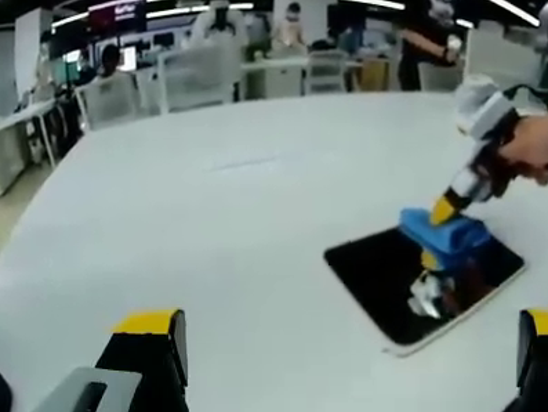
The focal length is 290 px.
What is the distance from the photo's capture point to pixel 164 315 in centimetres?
10.2

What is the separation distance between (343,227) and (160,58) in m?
1.84

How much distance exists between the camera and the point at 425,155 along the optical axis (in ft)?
1.97

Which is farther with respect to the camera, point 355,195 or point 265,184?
point 265,184

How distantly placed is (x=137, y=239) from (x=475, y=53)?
132.3 cm

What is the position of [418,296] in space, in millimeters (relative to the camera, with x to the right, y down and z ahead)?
(148, 99, 272)

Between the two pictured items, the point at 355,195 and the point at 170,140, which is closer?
the point at 355,195

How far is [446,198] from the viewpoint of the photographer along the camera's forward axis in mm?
315

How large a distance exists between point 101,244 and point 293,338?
32.7cm

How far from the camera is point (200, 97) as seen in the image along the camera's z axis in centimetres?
193.1

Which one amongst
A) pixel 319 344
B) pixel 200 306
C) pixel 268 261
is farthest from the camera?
pixel 268 261

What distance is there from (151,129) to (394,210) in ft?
2.76

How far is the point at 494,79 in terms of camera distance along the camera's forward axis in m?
0.98

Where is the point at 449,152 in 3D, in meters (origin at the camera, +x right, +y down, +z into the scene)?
(0.421, -0.127, 0.611)

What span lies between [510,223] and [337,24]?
15.667 ft

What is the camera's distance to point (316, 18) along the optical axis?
399.9 centimetres

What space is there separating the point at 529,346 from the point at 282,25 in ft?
15.63

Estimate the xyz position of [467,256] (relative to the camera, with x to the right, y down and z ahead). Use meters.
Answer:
(0.233, 0.068, 0.300)

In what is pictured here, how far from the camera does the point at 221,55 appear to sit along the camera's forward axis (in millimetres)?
1821

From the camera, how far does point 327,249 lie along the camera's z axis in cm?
35.9

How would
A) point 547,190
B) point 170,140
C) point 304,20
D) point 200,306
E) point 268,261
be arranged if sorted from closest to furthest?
point 200,306
point 268,261
point 547,190
point 170,140
point 304,20

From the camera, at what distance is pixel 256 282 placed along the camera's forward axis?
0.33m
